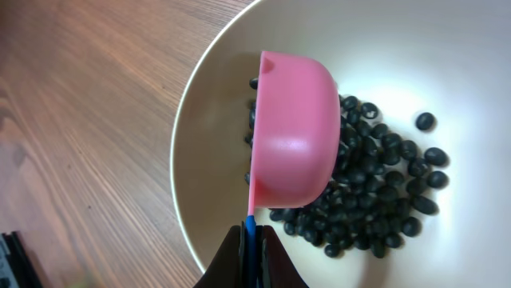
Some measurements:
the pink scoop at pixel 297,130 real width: 3 centimetres
